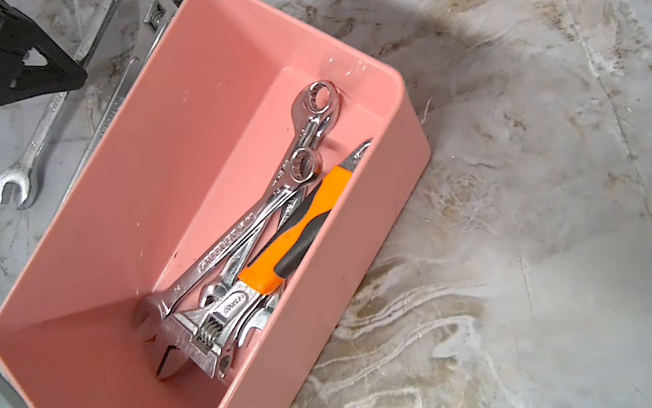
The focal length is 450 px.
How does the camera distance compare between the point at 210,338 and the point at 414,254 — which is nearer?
the point at 414,254

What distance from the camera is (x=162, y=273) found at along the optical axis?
358mm

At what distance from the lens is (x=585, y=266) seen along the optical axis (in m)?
0.220

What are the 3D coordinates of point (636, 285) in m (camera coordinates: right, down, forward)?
(0.160, 0.040, 0.206)

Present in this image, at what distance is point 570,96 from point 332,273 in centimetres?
16.5

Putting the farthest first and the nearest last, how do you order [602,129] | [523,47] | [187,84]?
[187,84], [523,47], [602,129]

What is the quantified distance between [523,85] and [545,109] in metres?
0.019

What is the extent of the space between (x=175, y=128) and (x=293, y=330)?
0.151 meters

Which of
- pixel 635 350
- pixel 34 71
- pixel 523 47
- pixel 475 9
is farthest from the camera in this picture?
pixel 34 71

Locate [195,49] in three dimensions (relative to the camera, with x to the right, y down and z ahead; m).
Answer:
(-0.076, -0.089, 0.294)

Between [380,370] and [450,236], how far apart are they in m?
0.084

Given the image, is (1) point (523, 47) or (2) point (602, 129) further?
(1) point (523, 47)

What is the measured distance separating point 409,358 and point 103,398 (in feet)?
0.575

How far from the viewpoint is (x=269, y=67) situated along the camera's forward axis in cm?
33.4

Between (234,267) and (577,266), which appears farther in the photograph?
(234,267)

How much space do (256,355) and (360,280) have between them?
8.4cm

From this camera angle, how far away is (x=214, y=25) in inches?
11.58

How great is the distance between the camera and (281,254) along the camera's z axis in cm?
28.7

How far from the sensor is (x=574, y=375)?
214mm

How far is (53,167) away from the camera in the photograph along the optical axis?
1.473 ft

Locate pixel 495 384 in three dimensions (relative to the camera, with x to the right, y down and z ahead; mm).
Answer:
(92, 91, 233)

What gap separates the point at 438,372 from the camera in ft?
0.820

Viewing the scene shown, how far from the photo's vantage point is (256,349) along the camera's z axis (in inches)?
8.31
